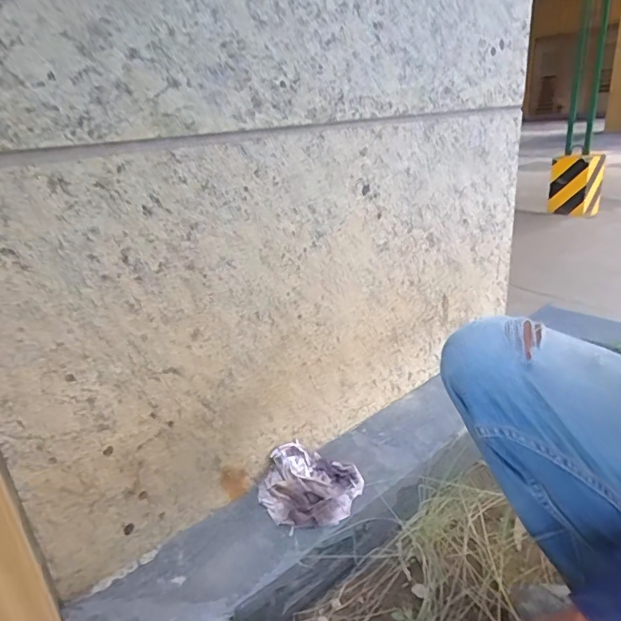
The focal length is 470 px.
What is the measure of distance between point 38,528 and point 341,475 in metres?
0.418

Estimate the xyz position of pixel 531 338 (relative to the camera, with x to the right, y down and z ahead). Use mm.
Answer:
(221, 28, 474)

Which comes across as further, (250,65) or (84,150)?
(250,65)

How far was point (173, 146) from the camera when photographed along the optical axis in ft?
1.759

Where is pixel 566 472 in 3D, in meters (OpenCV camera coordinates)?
(0.238, 0.150, 0.439)

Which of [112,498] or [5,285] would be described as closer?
[5,285]

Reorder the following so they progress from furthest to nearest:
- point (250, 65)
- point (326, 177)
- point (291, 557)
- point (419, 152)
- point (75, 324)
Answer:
point (419, 152) → point (326, 177) → point (291, 557) → point (250, 65) → point (75, 324)

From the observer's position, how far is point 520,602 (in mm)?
624

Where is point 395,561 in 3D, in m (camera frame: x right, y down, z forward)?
(0.129, 0.379, 0.713)

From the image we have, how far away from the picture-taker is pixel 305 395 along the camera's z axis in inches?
30.73

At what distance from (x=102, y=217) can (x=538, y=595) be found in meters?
0.708

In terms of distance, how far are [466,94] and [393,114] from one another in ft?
0.653

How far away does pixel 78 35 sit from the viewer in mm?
448

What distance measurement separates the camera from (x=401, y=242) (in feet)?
2.767

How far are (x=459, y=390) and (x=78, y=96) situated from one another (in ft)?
1.566

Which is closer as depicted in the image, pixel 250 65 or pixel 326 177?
pixel 250 65

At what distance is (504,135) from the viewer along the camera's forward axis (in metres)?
0.959

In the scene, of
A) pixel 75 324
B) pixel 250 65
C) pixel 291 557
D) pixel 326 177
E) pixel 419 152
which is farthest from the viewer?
pixel 419 152

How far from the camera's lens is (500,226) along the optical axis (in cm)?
104.6

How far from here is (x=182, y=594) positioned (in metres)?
0.588

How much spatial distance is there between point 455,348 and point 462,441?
1.260 feet

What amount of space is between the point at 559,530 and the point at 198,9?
68.4 centimetres

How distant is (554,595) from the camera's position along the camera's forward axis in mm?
606
